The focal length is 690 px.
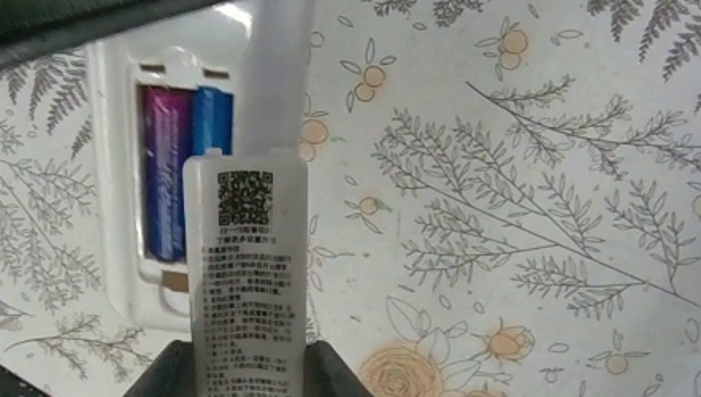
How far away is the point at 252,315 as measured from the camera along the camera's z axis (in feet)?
0.45

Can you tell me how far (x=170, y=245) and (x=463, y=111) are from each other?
192mm

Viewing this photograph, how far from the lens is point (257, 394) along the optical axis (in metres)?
0.14

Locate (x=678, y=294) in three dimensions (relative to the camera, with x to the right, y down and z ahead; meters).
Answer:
(0.140, 0.043, 0.315)

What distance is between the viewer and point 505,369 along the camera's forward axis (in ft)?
1.07

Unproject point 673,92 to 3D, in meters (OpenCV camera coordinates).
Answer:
(0.131, -0.042, 0.309)

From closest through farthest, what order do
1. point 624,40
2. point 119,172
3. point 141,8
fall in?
point 141,8 < point 119,172 < point 624,40

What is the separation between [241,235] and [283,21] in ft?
0.14

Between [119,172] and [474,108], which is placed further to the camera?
[474,108]

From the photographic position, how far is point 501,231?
1.054 feet

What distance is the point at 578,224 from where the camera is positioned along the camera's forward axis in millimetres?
318

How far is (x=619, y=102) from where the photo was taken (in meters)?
0.31

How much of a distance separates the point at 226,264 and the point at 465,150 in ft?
0.67

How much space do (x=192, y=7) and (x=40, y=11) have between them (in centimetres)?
2.9

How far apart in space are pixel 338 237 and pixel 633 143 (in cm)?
13.2

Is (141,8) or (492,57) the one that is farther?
(492,57)

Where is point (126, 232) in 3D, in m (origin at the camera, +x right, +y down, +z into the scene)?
(-0.054, 0.008, 0.158)

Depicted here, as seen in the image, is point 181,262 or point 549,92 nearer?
point 181,262

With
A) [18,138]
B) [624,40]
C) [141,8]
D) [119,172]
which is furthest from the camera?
[18,138]

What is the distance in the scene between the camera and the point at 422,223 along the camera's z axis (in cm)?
32.5

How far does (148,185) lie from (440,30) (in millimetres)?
198

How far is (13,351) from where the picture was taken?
0.36 m

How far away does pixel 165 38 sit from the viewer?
138 millimetres
